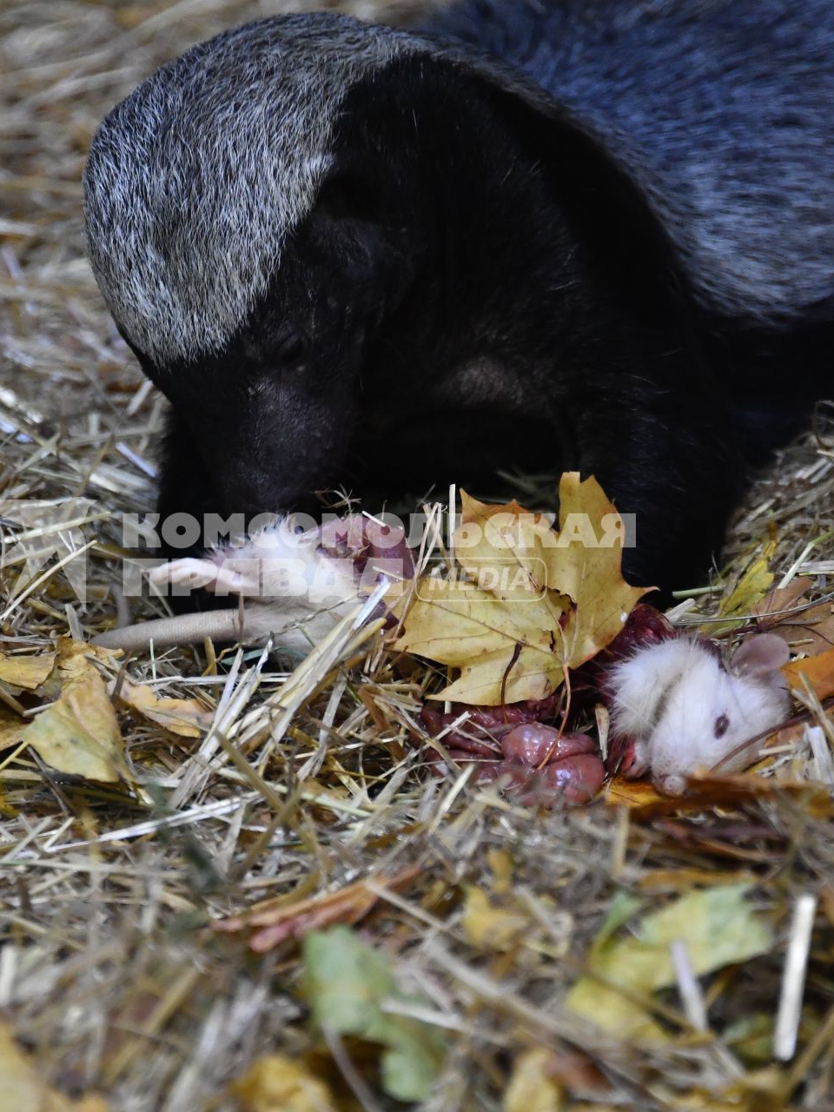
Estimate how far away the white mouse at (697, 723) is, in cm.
241.2
